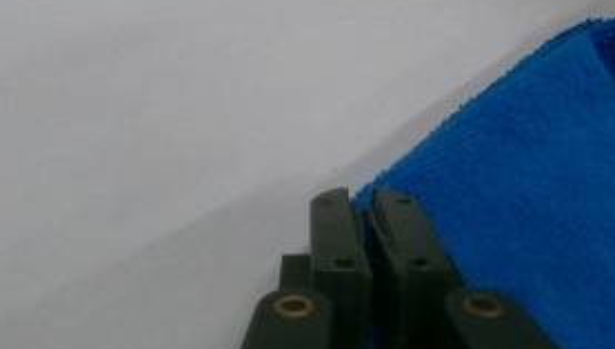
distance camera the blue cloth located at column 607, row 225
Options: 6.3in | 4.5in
4.5in
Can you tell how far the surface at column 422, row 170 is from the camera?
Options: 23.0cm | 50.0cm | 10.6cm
10.6cm
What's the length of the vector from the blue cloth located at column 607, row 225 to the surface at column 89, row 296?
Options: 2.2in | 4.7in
4.7in
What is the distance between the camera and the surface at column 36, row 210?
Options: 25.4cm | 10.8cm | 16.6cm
10.8cm
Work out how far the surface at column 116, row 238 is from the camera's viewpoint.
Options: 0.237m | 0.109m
0.109m
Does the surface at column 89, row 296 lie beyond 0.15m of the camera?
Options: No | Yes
No
